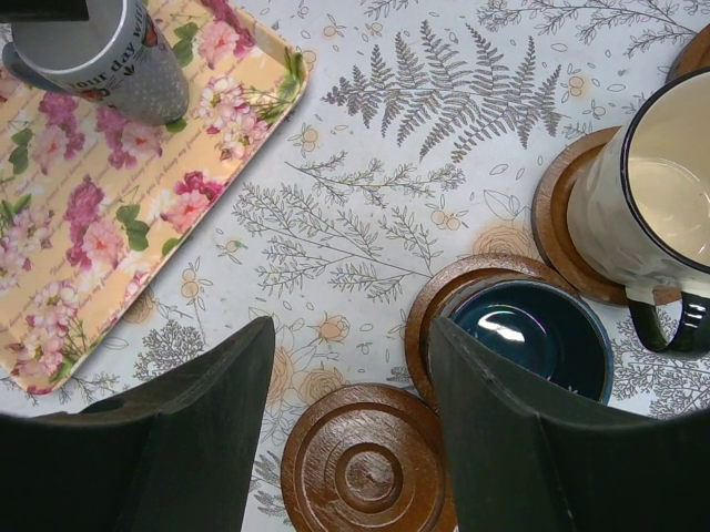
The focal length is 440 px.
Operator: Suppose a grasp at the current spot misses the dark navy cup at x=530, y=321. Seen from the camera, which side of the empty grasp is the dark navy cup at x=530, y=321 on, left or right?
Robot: right
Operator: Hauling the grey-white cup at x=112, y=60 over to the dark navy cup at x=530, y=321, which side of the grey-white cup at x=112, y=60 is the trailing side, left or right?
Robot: left
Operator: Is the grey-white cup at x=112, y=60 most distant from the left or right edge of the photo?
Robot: right
